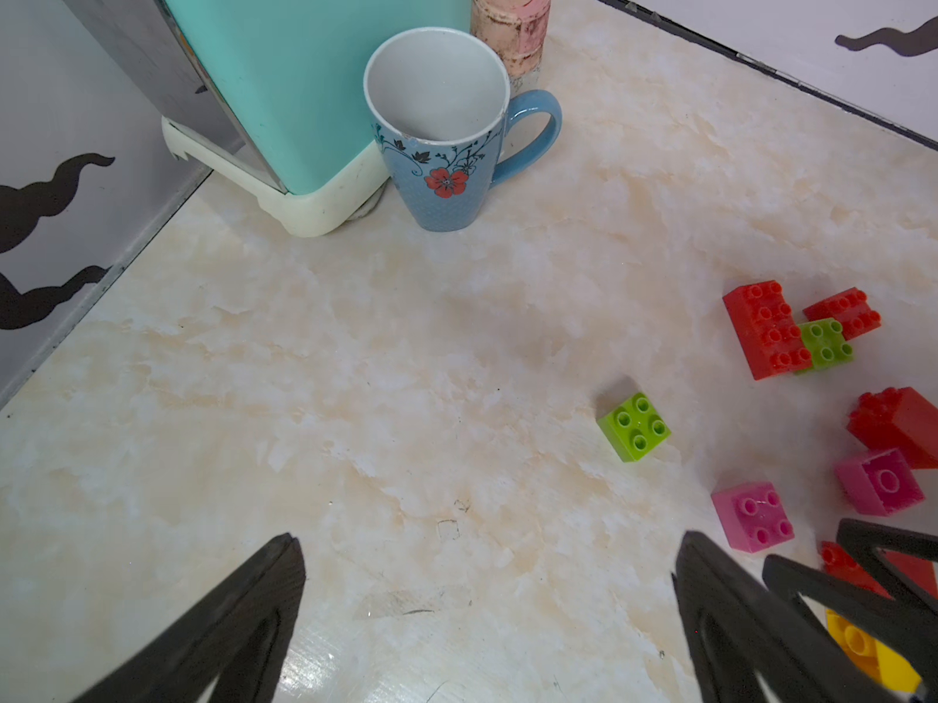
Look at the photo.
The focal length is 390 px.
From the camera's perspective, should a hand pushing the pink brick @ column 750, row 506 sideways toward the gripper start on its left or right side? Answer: Right.
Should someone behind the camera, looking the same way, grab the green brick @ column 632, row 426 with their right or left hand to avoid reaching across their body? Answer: Right.
